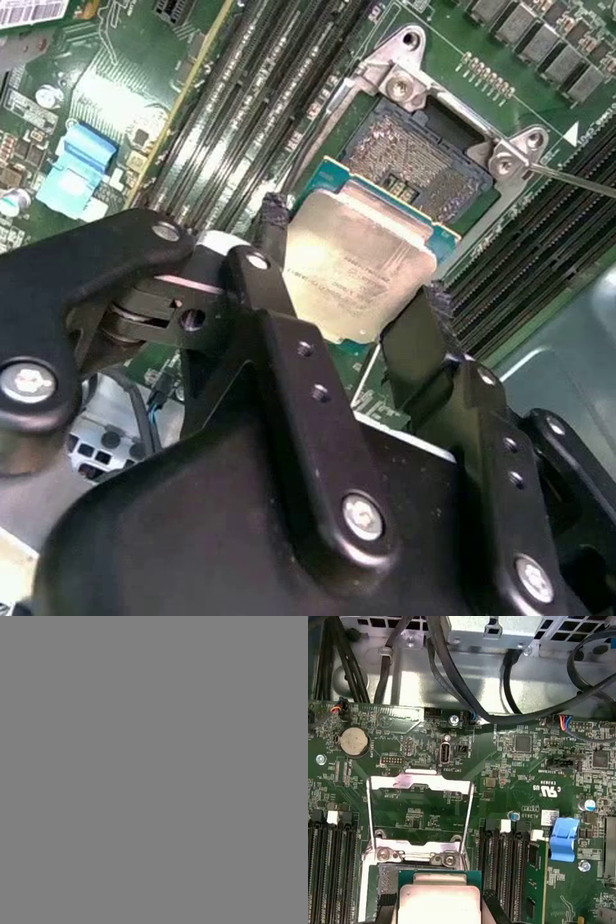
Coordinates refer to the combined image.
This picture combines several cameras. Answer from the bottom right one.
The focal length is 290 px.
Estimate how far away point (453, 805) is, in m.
0.208
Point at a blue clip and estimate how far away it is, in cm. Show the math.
Pixel: (563, 838)
Endpoints: (560, 861), (566, 817)
Apparent size = √((566 − 560)² + (861 − 817)²) = 44 px
Physical size ≈ 3.1 cm
Distance from the camera = focal length × physical size ÷ apparent size = 290 × 3.1 ÷ 44 = 20.4 cm
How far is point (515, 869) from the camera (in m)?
0.200
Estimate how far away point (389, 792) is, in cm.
20.8
